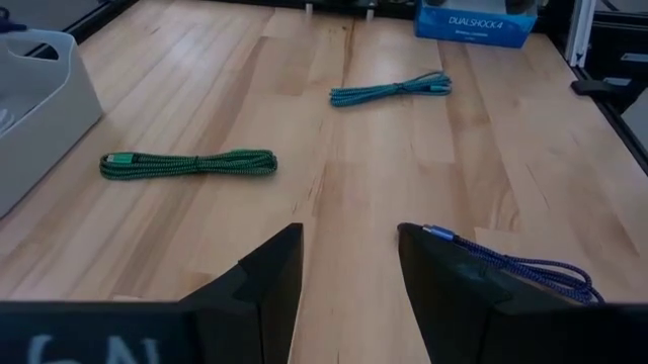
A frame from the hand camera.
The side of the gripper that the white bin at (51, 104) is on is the left.
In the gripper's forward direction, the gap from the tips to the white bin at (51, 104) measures 21 cm.
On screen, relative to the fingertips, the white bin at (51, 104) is higher.
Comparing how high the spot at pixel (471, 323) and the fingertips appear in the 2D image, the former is lower.
